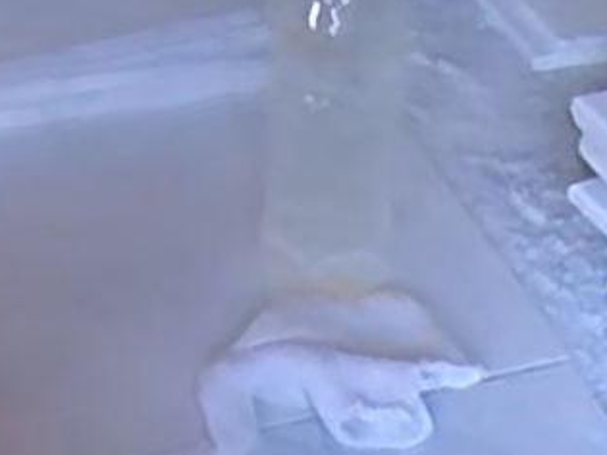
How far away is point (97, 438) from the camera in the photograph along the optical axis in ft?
1.764

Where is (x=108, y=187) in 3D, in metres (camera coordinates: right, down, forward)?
(-0.108, -0.022, 0.695)

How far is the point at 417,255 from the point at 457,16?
319 millimetres

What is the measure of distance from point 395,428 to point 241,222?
0.477 feet

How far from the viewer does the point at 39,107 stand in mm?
737

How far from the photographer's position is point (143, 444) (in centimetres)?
53.3

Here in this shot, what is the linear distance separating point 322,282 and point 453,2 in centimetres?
37.5

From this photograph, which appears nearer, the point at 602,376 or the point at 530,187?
the point at 602,376

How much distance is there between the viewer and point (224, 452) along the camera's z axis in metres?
0.526

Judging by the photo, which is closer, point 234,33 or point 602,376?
point 602,376

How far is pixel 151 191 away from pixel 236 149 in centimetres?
5.2

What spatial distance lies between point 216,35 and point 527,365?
0.294 m

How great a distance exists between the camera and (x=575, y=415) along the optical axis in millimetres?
569

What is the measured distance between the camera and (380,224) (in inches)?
24.40

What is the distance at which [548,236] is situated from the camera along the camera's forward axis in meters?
0.690

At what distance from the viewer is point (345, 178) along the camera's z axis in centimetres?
59.8

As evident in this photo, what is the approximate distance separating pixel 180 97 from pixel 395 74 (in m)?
0.202

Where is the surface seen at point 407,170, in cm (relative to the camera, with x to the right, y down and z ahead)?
(5.2, -2.9, 62.9)

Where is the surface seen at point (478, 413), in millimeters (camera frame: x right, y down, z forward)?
(79, 83, 557)

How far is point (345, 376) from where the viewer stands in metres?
0.545
